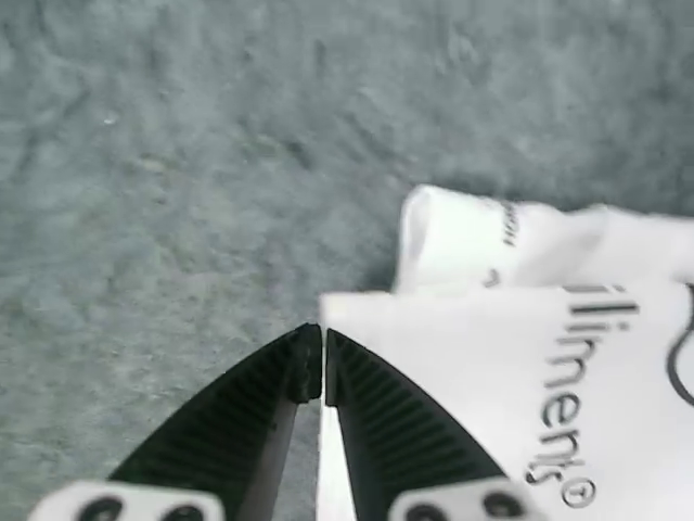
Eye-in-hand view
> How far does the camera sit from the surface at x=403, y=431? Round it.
About 10 cm.
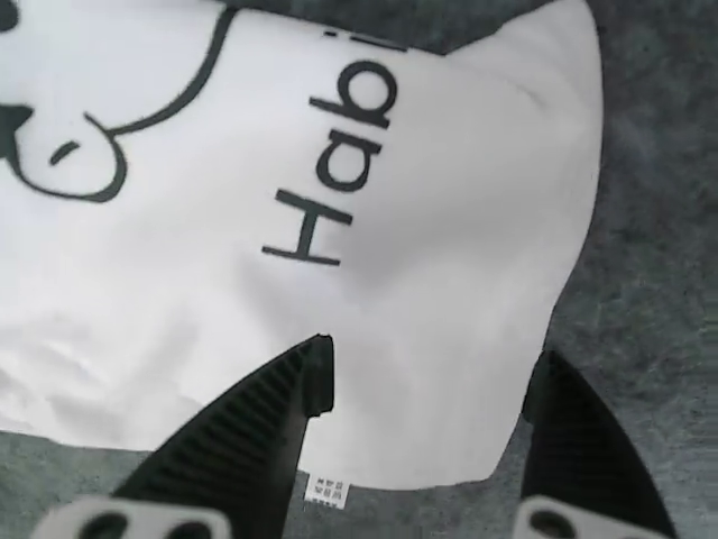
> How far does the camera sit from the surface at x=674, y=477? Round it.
About 19 cm.
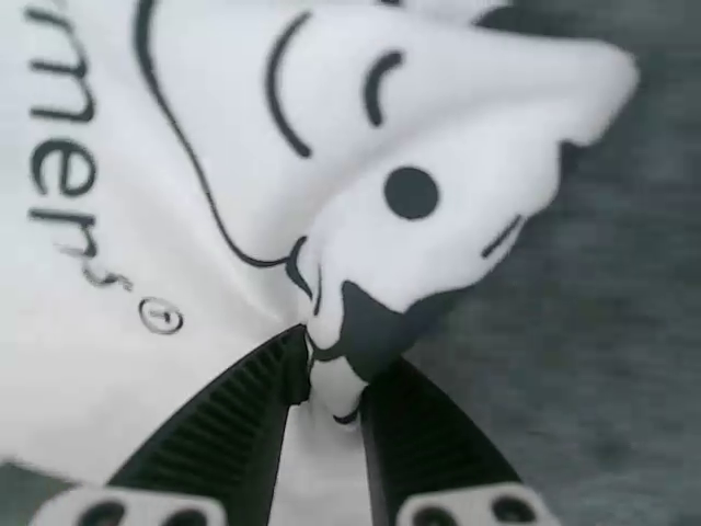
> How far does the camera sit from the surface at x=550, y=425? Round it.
About 17 cm.
